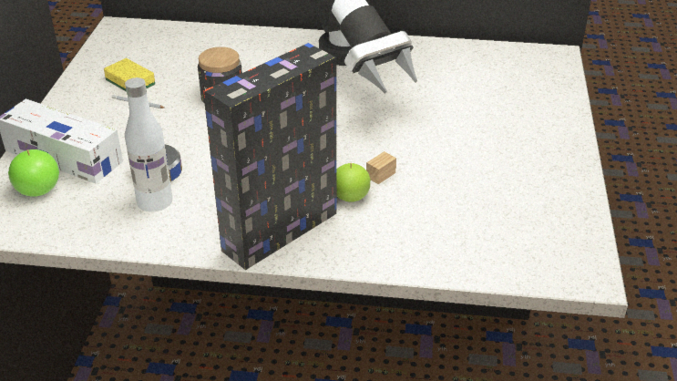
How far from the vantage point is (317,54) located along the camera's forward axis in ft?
4.144

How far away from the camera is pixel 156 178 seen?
1407 millimetres

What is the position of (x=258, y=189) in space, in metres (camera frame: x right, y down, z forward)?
(-0.117, -0.002, 1.268)

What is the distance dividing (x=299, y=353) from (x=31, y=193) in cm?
109.0

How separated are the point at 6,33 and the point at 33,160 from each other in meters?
0.512

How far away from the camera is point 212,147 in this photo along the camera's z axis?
1237 mm

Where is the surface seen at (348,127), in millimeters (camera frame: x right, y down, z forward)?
(19, -120, 1641)

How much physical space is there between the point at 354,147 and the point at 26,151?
567mm

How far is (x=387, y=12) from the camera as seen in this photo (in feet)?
6.300

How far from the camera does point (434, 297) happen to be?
1.319 metres

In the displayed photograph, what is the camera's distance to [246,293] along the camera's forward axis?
99.67 inches

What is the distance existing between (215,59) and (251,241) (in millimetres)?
479

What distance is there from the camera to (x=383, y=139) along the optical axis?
1.608m

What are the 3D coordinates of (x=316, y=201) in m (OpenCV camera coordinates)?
(-0.035, 0.018, 1.385)

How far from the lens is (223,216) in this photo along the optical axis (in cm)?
130.9

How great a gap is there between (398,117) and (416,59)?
225 millimetres

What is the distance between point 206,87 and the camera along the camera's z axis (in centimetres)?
166.1

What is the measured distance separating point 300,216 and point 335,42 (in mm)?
565
